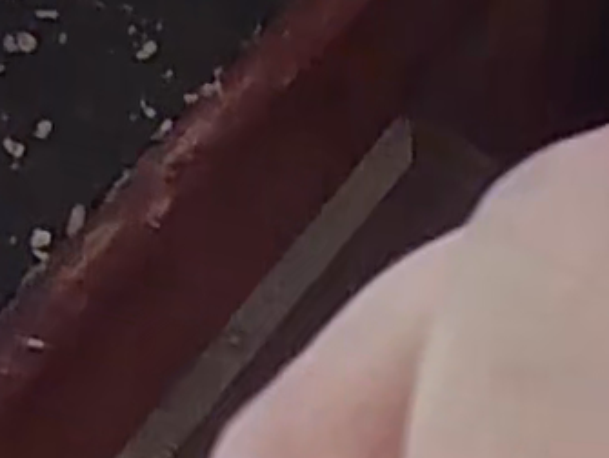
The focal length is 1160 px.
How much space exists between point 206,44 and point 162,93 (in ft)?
0.04

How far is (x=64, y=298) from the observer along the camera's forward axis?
0.20 meters

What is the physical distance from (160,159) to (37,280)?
3.1 cm

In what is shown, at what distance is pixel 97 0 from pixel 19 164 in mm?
38

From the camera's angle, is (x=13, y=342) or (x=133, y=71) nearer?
(x=13, y=342)

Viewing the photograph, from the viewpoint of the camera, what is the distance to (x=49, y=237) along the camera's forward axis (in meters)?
0.20

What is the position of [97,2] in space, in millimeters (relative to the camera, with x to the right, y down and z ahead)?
(-41, -45, 226)

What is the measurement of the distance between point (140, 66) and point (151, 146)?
18mm

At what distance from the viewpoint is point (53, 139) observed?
0.21 meters

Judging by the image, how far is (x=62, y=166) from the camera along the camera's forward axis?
211mm

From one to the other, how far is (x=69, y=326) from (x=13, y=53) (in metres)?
0.06

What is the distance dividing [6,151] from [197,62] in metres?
0.04

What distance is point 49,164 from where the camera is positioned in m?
0.21

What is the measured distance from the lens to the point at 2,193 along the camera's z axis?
20.9 centimetres

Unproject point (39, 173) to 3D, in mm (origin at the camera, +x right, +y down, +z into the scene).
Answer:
(-48, -10, 210)

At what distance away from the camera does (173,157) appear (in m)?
0.21

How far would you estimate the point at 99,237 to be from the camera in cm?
20.2

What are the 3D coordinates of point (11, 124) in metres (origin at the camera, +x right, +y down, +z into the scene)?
(-0.054, -0.019, 0.215)

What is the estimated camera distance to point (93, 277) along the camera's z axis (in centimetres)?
20.1

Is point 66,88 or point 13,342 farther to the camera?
point 66,88
